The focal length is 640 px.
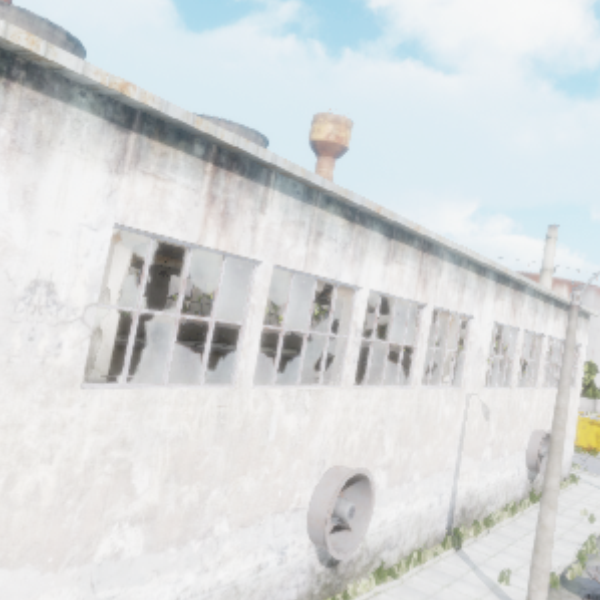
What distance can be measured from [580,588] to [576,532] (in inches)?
274

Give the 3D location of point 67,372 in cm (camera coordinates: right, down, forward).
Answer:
(-348, 106, 1003)

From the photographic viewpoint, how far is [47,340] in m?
9.70

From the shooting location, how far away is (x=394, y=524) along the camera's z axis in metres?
19.7

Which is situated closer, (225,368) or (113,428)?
(113,428)

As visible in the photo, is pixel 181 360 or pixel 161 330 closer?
pixel 161 330

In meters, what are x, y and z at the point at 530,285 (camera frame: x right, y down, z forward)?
(10.06, -0.66, 27.31)

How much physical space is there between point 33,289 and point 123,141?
8.84 feet

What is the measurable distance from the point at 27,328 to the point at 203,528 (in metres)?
5.74

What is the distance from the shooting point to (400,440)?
19406mm

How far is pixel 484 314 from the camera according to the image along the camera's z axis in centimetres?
2389

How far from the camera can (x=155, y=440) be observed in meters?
11.6

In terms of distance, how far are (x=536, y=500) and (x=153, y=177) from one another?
87.7ft

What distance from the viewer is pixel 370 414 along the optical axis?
17730mm

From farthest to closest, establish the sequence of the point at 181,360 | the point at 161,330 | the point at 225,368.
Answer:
the point at 225,368
the point at 181,360
the point at 161,330

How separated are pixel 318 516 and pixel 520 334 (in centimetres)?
1569

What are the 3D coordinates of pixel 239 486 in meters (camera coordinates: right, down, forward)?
(-1.20, 3.81, 13.68)

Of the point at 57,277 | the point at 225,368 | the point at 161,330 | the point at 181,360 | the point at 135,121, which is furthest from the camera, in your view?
the point at 225,368

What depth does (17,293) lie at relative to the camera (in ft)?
30.3

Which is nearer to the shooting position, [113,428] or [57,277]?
[57,277]

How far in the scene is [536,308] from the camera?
29207 mm

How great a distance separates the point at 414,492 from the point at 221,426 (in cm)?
993

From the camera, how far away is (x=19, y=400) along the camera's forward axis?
9.49 metres
